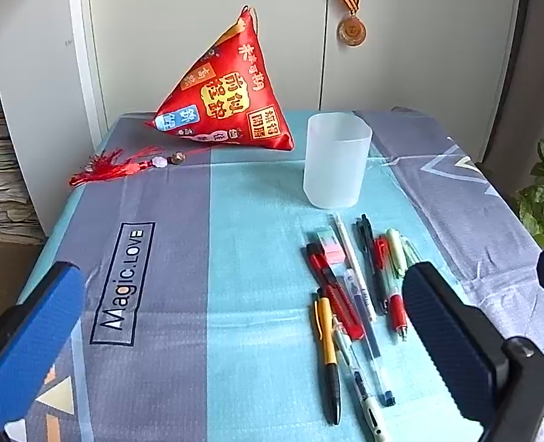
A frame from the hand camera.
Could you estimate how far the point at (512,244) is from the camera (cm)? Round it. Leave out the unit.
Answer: 40
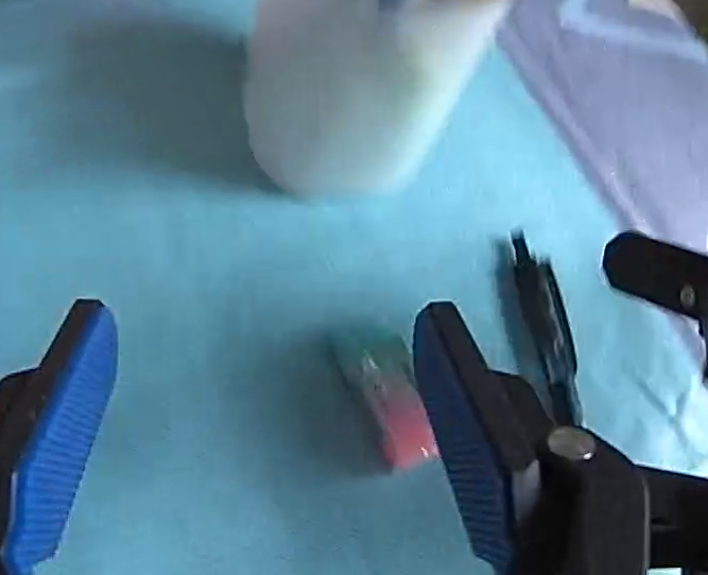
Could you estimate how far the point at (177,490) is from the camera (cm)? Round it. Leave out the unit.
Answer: 18
